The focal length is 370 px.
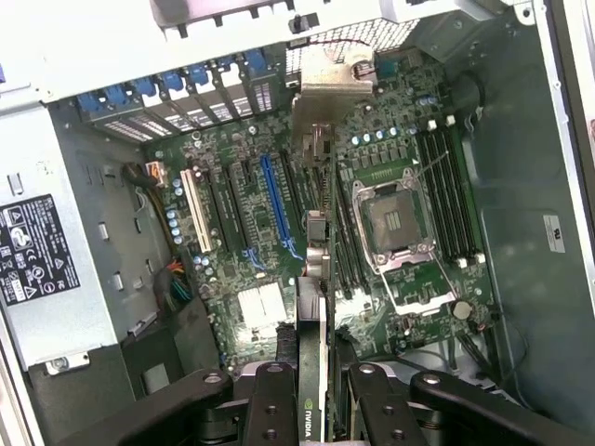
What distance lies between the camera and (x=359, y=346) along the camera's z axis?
39.7cm

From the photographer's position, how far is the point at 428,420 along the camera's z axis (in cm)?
10.3

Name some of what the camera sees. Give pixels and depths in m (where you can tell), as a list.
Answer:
- gpu (322, 280)
- motherboard (260, 308): 0.386 m

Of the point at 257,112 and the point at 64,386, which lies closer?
the point at 64,386

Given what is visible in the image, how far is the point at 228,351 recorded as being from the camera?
15.52 inches

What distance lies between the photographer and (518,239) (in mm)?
334

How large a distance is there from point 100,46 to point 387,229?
0.361 m

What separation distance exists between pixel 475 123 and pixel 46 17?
0.455m

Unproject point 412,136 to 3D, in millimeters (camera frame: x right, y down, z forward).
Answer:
(122, -96, 385)

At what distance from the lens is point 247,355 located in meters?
0.395

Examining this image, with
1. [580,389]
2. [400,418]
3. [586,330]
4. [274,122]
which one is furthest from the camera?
[274,122]

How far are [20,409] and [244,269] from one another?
20.9cm

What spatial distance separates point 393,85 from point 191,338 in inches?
12.47

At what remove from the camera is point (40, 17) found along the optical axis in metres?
0.381

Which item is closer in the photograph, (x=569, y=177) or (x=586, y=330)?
(x=569, y=177)

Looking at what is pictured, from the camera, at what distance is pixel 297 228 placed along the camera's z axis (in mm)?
386

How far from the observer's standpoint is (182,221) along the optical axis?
38.1 cm

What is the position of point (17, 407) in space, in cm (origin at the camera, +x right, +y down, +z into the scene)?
(-18.8, 12.1, 24.3)
